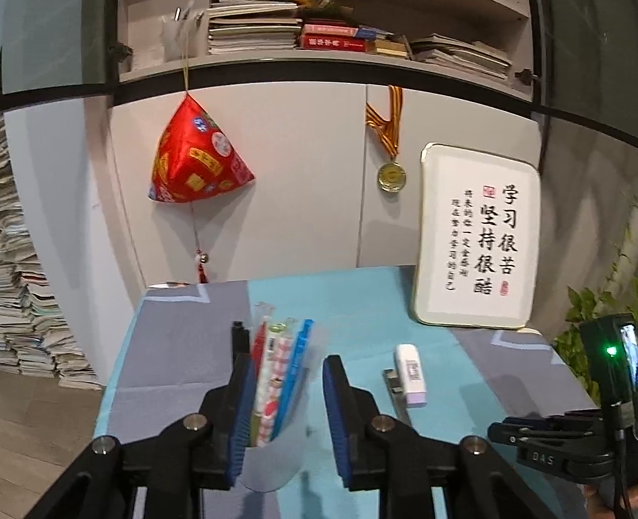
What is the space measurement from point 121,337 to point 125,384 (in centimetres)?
47.3

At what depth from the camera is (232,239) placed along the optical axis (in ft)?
2.150

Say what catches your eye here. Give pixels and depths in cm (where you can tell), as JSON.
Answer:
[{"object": "translucent pen cup", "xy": [276, 466], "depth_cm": 17.9}, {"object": "black pen", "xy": [237, 333], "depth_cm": 20.5}, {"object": "blue pen", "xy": [298, 360]}, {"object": "patterned pen", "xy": [273, 381], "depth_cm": 17.1}, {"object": "worktop", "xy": [170, 360], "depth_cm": 31.7}]

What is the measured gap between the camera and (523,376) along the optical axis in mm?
306

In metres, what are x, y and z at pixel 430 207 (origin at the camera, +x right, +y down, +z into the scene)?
(0.145, -0.069, 0.380)

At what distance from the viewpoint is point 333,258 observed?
2.383ft

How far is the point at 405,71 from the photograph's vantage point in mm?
559

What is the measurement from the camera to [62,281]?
1.785 feet

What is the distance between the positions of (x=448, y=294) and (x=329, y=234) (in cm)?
35.7

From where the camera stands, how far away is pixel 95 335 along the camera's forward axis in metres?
0.634

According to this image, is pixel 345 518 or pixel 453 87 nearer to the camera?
pixel 345 518

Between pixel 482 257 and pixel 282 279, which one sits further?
pixel 282 279

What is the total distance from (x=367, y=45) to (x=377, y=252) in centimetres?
48.1

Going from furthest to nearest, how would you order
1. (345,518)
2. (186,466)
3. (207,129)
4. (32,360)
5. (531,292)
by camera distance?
(32,360) > (207,129) > (531,292) > (345,518) > (186,466)

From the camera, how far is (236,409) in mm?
79

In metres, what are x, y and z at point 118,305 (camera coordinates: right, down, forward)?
(-0.470, 0.101, 0.606)

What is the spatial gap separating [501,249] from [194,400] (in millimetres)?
426

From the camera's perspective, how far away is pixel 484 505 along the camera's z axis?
0.044 m
